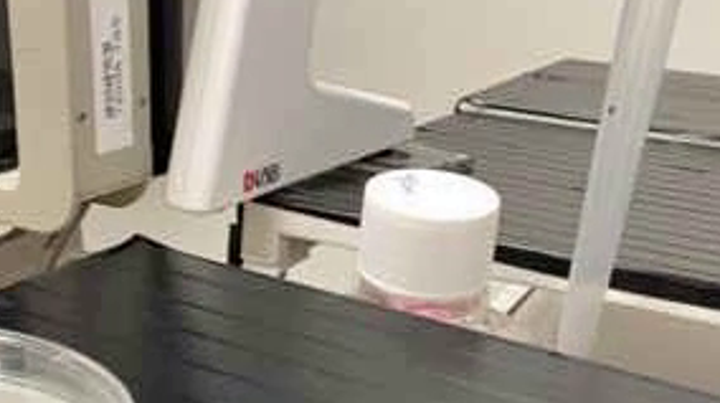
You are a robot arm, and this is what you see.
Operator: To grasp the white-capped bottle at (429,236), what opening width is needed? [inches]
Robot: About 1.6 inches, judging by the image.
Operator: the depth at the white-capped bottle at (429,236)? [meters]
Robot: Roughly 0.326 meters.
